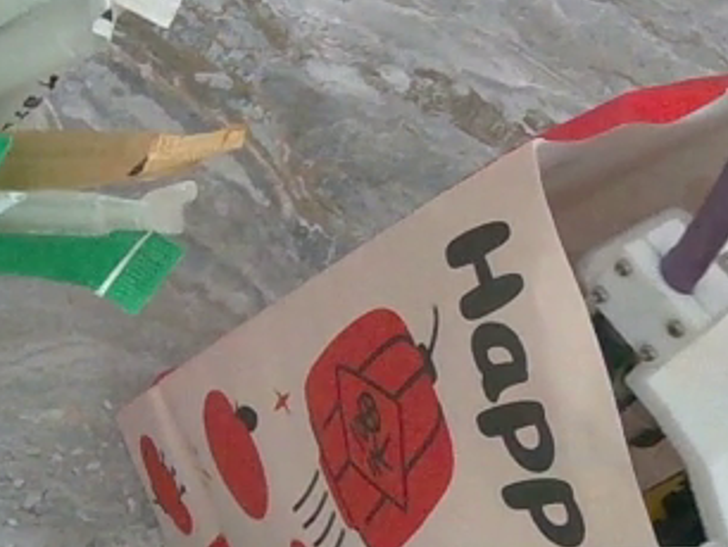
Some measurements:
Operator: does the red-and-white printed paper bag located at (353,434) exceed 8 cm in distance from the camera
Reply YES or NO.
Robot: YES
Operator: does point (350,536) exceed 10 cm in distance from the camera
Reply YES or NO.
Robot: YES
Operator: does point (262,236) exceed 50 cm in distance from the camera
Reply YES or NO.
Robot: NO
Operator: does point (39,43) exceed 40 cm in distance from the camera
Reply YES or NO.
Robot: NO
